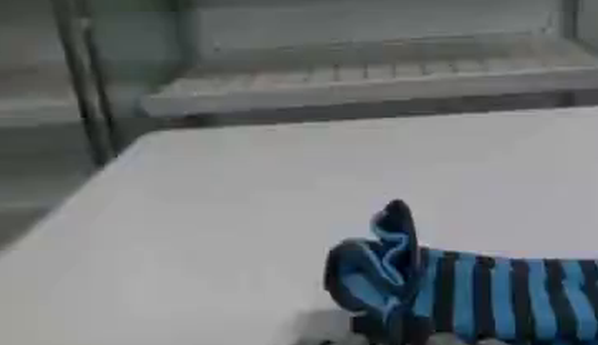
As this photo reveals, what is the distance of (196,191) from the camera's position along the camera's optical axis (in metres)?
0.465

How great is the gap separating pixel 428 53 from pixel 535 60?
0.231m

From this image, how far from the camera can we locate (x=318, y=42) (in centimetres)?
135.3

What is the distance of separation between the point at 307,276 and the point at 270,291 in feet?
0.079

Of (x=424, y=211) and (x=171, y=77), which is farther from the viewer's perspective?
(x=171, y=77)

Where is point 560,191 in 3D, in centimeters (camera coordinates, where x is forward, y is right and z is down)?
(38.6, 19.4, 1.4)

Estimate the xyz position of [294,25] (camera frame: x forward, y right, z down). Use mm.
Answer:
(1345, -8, -354)

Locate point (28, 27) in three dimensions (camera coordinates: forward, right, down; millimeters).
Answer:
(1422, -655, -353)

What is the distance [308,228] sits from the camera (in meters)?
0.381

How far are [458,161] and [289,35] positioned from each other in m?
0.963

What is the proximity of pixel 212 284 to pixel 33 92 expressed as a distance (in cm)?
100.8

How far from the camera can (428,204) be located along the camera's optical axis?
0.392m

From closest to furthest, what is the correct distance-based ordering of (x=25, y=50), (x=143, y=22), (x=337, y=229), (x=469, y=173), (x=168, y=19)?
(x=337, y=229)
(x=469, y=173)
(x=143, y=22)
(x=168, y=19)
(x=25, y=50)

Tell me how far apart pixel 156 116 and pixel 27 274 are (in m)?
0.803

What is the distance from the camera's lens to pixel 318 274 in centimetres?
32.4

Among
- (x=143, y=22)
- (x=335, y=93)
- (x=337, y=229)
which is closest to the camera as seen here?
(x=337, y=229)

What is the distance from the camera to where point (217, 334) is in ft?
0.926

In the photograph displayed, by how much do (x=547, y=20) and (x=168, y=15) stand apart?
887 mm

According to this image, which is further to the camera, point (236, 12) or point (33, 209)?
point (33, 209)

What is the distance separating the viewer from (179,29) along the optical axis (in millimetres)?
1343

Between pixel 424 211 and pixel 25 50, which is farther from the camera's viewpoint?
pixel 25 50

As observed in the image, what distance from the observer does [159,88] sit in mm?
1146

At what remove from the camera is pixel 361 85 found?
100.7 centimetres
